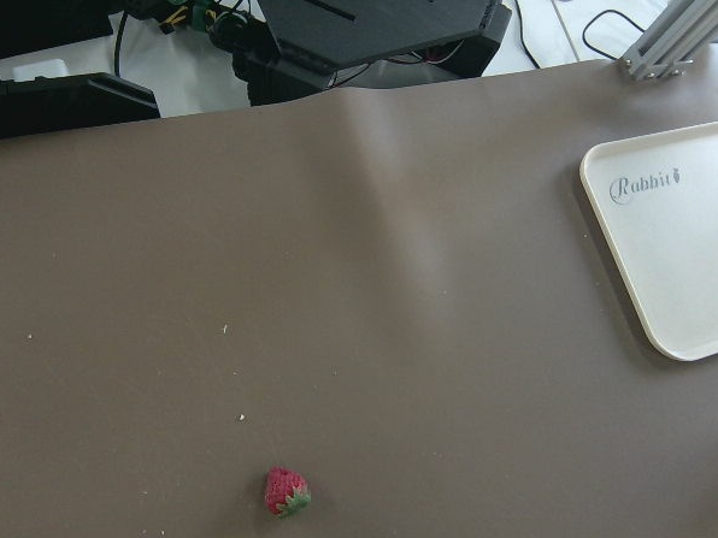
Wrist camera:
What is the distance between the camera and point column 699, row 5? 508 millimetres.
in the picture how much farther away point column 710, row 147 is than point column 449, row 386 121 millimetres.
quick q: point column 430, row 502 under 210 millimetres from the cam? No.
